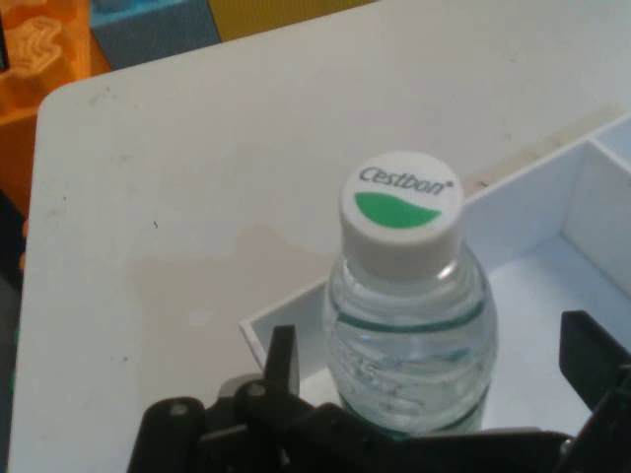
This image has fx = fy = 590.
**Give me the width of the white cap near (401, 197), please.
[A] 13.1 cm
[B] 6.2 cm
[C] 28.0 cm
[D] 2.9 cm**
D

